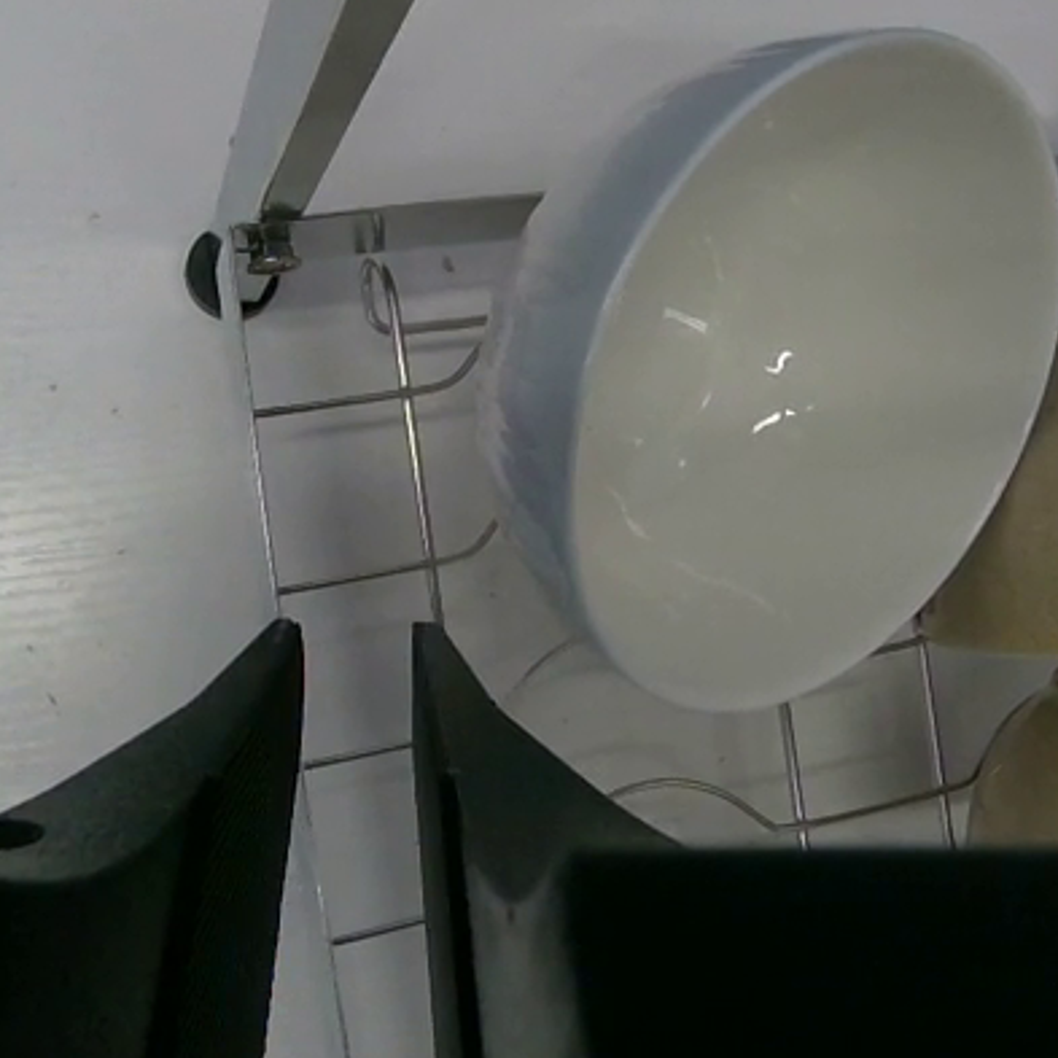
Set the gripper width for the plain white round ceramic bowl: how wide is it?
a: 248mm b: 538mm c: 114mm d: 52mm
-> c: 114mm
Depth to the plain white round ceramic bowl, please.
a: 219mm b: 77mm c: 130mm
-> a: 219mm
